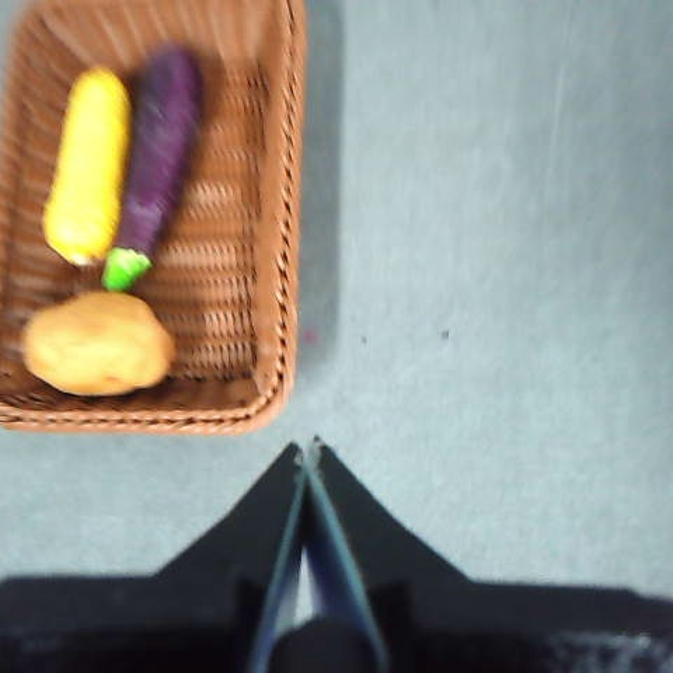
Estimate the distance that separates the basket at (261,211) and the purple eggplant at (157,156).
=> 0.073 m
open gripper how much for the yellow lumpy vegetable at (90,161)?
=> 0.041 m
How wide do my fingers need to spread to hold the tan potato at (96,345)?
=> 0.087 m
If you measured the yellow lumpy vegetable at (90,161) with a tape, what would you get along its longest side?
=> 0.132 m
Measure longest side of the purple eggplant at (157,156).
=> 0.154 m
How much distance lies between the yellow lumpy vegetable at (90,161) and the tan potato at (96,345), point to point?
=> 0.124 m
